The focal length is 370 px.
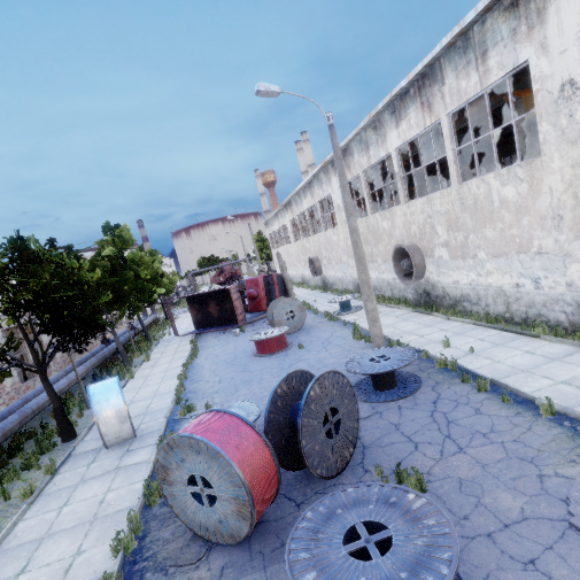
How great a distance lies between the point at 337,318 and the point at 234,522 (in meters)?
15.7

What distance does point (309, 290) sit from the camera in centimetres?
3957

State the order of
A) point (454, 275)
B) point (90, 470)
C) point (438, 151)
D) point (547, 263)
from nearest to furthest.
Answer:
point (90, 470), point (547, 263), point (454, 275), point (438, 151)

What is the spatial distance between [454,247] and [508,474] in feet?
36.6

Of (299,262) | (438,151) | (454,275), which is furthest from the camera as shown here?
(299,262)

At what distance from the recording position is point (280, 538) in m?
5.89

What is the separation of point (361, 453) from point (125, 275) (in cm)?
2053

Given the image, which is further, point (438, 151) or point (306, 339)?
point (438, 151)

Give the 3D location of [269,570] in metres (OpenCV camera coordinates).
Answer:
(-0.31, 4.24, 5.31)

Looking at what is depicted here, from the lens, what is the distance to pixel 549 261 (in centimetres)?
1133

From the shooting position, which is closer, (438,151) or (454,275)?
(454,275)

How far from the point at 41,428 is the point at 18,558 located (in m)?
8.45

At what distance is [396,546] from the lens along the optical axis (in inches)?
166

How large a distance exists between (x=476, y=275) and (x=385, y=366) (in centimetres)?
724

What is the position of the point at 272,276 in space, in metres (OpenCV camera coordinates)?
(-1.40, -1.01, 29.57)

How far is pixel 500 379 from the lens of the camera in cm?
948

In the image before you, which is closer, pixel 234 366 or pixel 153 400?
pixel 153 400

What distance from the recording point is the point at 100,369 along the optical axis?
73.5 feet

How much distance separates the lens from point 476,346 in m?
12.2

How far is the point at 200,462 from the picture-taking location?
5.82 meters

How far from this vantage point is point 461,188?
14.4 m

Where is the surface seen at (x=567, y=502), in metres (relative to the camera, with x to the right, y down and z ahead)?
(4.09, 3.14, 5.26)

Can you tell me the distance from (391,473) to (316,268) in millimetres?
29227
